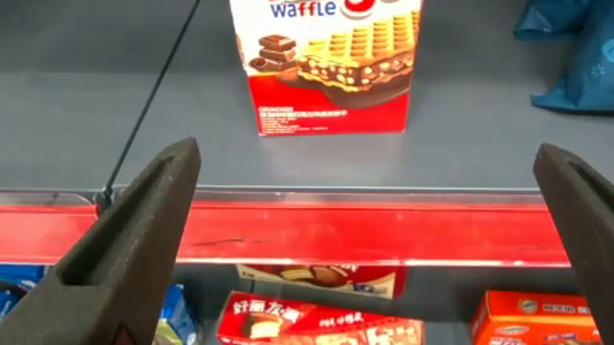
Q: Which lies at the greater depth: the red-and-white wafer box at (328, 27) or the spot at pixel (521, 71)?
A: The spot at pixel (521, 71).
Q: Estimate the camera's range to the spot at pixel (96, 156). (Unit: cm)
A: 28.2 cm.
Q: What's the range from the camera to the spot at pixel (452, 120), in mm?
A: 283 mm.
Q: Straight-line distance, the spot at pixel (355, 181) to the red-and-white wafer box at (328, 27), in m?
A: 0.087 m.
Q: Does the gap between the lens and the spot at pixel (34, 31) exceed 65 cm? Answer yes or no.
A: No.
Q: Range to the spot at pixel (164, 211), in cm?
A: 9.8 cm.
